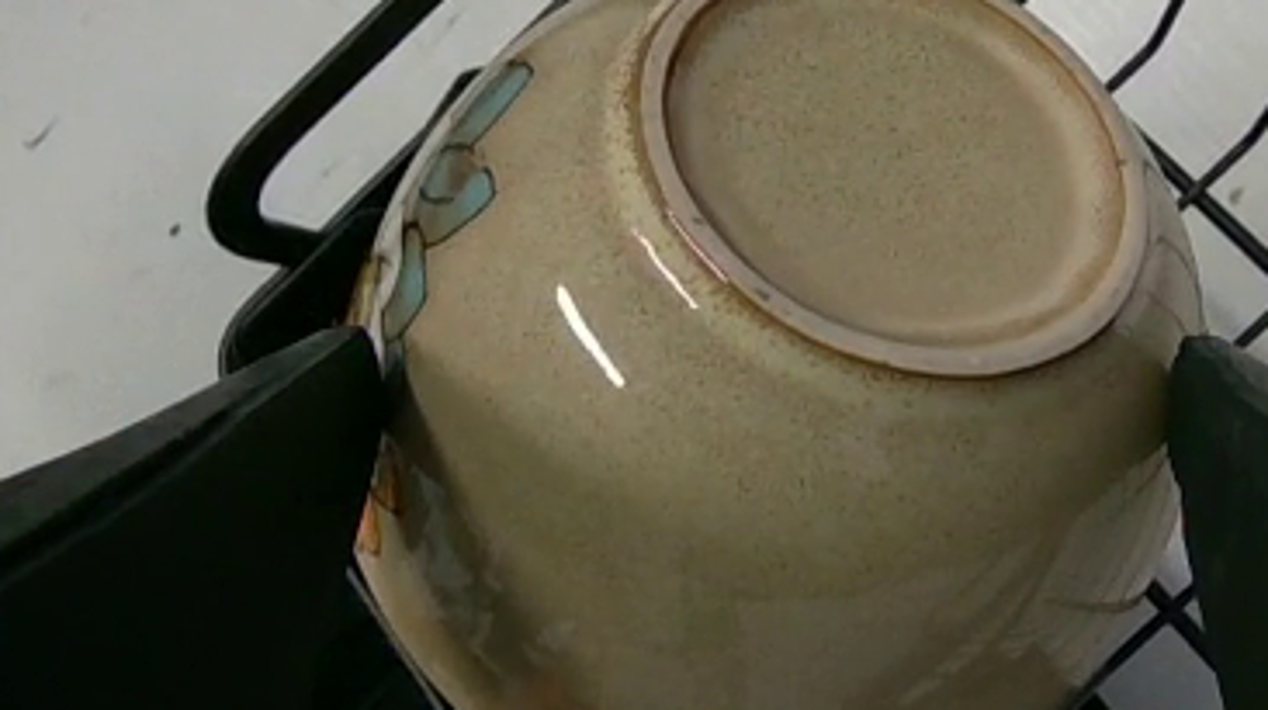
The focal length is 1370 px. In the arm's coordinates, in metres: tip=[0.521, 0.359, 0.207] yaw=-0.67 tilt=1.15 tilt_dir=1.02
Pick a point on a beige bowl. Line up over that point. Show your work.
Beige bowl: pixel (781, 303)
Where the gripper would land: (765, 363)
Gap right in the picture ≈ 0.008 m
Gap up in the picture ≈ 0.003 m
Picture right, in the arm's axes = (cos(yaw), sin(yaw)) = (cos(-0.67), sin(-0.67)) = (0.784, -0.621)
Picture up, in the arm's axes = (-sin(yaw), cos(yaw)) = (0.621, 0.784)
Move = gap right * picture right + gap up * picture up = 0.008 * (0.784, -0.621) + 0.003 * (0.621, 0.784) = (0.008, -0.003) m
New position = tip + move = (0.521, 0.359) + (0.008, -0.003) = (0.529, 0.356) m
Distance to move = sqrt(0.008^2 + (-0.003)^2) = 0.009 m
Lined up before the move (within 0.02 m)? 0.009 < 0.02, so yes
